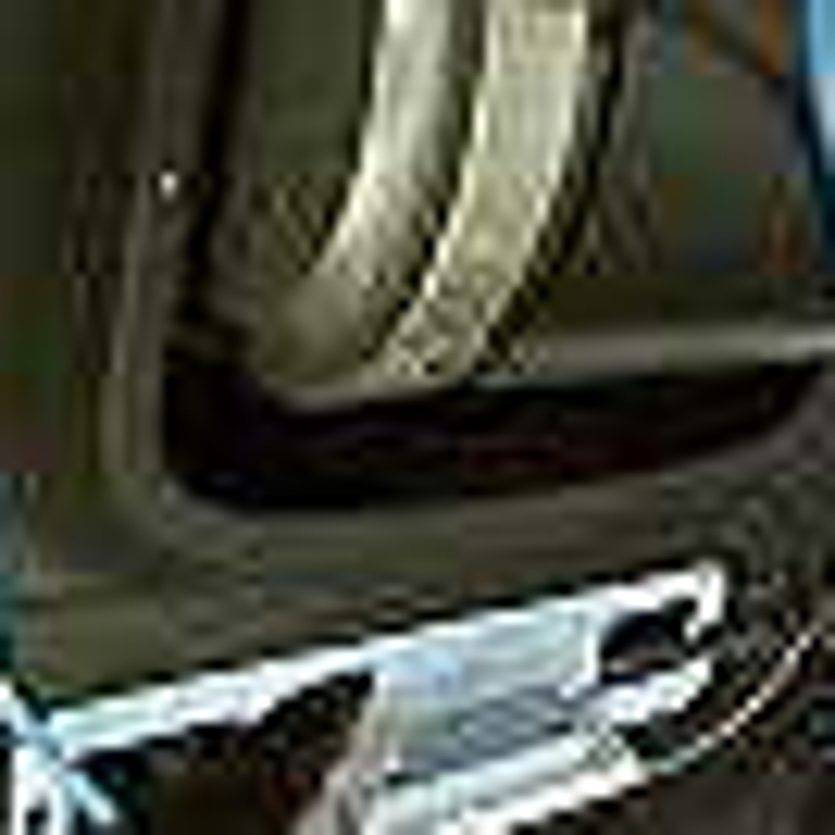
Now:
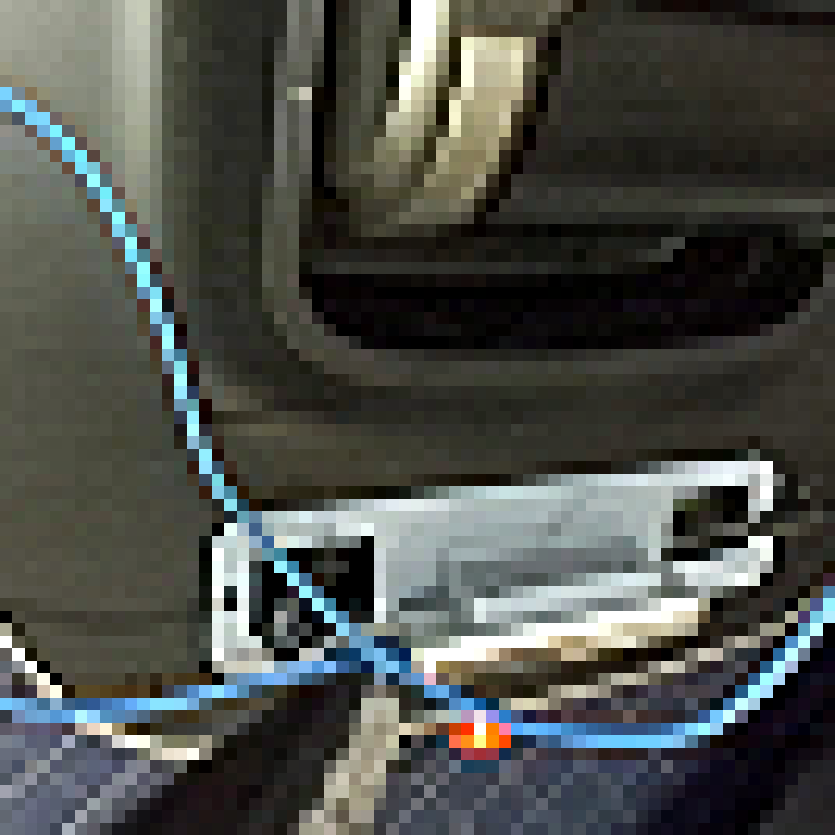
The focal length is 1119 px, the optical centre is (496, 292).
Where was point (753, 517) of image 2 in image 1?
[693, 634]
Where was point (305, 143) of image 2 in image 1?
[172, 254]
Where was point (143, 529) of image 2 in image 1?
out of view
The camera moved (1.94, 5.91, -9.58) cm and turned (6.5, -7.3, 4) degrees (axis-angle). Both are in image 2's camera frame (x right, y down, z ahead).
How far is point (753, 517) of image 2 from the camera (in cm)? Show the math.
In image 1: (693, 634)
Lens distortion: small
Corrected for the turn = (693, 634) rotated by (-6.5, 7.3, -4) degrees = (886, 772)
Parallax in y = 772 - 517 = 255 px
Pixels from centre = 772 - 292 = 480 px
Depth = (focal length * move down - pixels from centre * move ahead) / parallax = (1119 * 5.91 - 480 * (-9.58)) / 255 = (6613.29 - (-4598.4)) / 255 = 11211.69 / 255 = 44.0 cm
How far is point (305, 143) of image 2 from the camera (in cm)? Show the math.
In image 1: (172, 254)
Lens distortion: small
Corrected for the turn = (172, 254) rotated by (-6.5, 7.3, -4) degrees = (324, 398)
Parallax in y = 398 - 143 = 255 px
Pixels from centre = 398 - 292 = 106 px
Depth = (focal length * move down - pixels from centre * move ahead) / parallax = (1119 * 5.91 - 106 * (-9.58)) / 255 = (6613.29 - (-1015.48)) / 255 = 7628.77 / 255 = 29.9 cm
